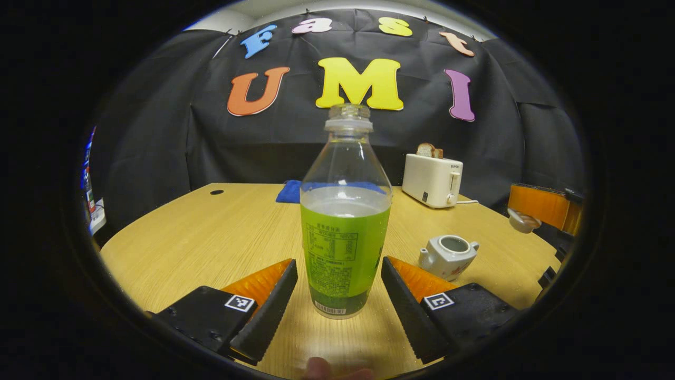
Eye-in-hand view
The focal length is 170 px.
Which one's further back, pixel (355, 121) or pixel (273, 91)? Pixel (273, 91)
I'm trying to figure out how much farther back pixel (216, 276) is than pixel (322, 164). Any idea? 0.052 metres
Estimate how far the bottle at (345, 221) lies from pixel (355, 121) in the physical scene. 0.065 metres
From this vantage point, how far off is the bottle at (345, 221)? 0.088 metres
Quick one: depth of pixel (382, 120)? 0.529 metres
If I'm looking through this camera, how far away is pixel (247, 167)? 0.605 metres
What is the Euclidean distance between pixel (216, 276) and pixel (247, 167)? 0.554 metres
